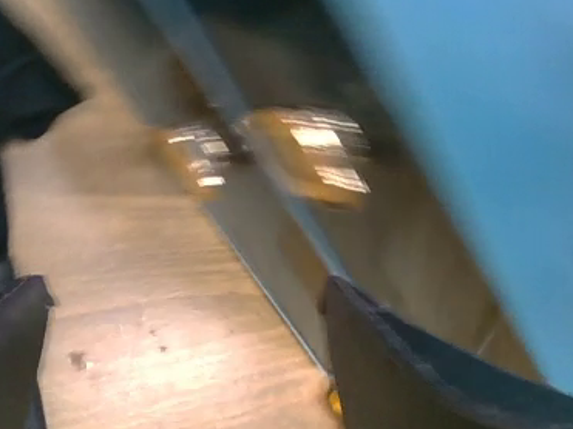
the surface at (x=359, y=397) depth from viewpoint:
11.6 cm
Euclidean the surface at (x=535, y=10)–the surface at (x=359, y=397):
14.2 cm
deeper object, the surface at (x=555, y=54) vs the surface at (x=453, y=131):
The surface at (x=555, y=54)
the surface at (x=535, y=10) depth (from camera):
19.8 cm
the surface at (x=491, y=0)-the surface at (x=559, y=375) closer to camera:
The surface at (x=491, y=0)
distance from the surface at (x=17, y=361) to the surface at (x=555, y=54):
18.5 cm
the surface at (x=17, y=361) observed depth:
11.9 cm
